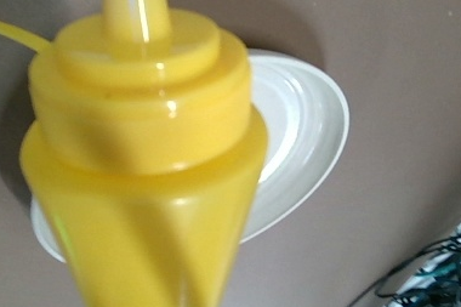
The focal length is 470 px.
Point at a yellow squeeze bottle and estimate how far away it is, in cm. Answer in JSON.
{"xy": [143, 149], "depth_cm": 7.0}
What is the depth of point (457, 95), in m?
0.38
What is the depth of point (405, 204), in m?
0.54
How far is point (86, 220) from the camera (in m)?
0.07
